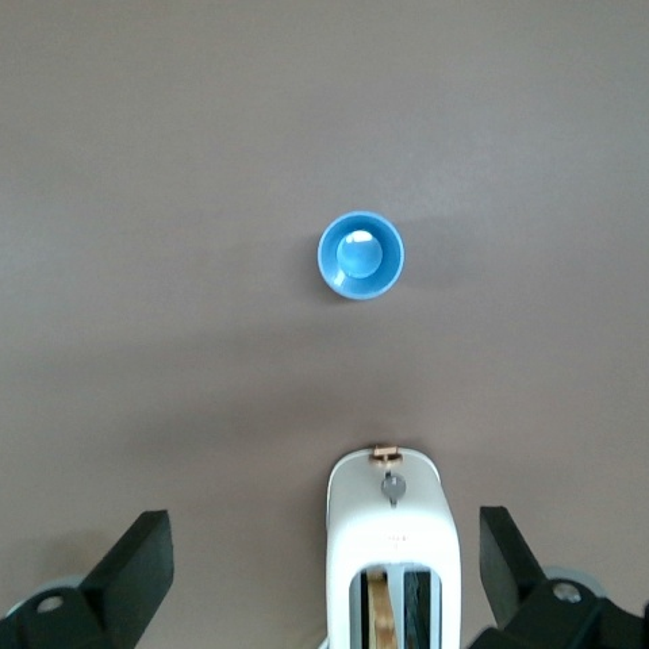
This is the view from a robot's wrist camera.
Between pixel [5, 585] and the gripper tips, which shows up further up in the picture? the gripper tips
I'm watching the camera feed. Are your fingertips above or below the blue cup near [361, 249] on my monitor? below
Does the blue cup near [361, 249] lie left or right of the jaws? right
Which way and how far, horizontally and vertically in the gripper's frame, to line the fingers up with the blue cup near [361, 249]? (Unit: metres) 0.016 right and 0.096 up
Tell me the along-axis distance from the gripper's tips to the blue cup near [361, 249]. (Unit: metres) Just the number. 0.432
